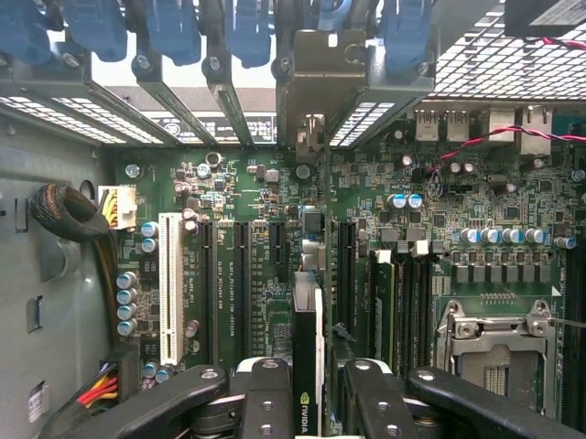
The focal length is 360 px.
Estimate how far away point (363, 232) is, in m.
0.217
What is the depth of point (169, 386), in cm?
9.2
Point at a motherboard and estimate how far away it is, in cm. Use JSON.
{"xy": [438, 253], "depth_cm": 20.1}
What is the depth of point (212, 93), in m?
0.115
